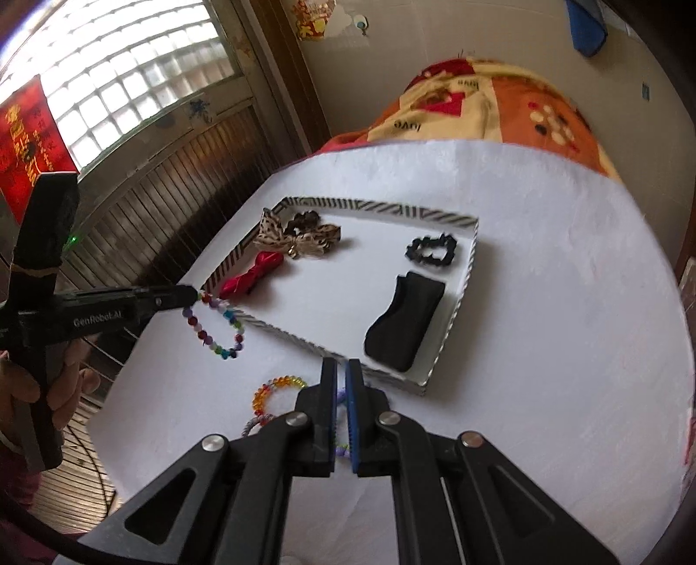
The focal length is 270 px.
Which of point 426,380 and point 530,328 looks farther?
point 530,328

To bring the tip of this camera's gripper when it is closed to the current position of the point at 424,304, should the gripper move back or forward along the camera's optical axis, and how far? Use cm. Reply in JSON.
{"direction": "forward", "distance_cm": 11.2}

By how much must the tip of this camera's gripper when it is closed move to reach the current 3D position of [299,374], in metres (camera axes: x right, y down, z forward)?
(-0.040, 0.046, 0.143)

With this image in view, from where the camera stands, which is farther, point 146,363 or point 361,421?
point 146,363

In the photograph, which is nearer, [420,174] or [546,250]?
[546,250]

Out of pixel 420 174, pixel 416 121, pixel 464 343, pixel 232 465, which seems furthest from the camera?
pixel 416 121

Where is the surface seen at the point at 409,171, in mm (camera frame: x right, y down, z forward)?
(123, -210, 397)

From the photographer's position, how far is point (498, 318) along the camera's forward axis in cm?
24.5

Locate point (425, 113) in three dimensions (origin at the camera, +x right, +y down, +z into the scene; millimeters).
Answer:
(174, -358, 409)

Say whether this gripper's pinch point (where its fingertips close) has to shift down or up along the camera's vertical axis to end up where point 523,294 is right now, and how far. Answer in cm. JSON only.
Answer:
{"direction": "up", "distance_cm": 3.9}

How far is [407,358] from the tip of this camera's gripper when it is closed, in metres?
0.11

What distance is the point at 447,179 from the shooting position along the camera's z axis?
0.36m

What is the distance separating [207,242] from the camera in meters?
0.60

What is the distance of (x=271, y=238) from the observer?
39.3 centimetres

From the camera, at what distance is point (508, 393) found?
197 millimetres

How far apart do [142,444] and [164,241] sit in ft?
1.40

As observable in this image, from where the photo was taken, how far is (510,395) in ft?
0.64

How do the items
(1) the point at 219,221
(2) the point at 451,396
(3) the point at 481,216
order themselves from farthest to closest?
(1) the point at 219,221, (3) the point at 481,216, (2) the point at 451,396

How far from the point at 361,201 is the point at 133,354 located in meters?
0.47

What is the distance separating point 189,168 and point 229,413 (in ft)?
1.76

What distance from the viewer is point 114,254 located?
0.40 meters

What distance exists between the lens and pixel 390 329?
0.24m

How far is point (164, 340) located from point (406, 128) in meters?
0.58

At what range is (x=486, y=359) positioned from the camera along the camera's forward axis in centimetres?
22.4

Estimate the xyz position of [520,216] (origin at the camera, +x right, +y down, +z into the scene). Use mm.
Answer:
(267, -117, 306)

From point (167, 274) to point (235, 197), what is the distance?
0.884 feet

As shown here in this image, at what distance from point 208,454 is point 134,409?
0.38 m
